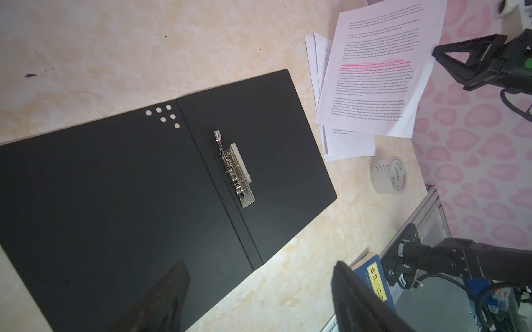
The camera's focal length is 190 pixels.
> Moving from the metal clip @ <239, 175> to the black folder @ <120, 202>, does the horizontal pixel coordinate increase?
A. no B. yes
A.
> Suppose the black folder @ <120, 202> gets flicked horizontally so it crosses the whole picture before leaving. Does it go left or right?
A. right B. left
A.
